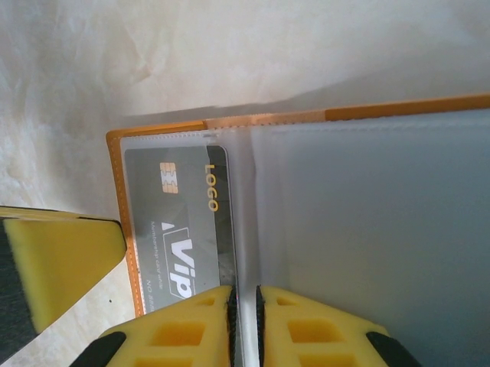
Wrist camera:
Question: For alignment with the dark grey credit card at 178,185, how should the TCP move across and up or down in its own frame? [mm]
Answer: left by 24 / up by 27

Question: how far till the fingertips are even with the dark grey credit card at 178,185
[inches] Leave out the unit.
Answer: 1

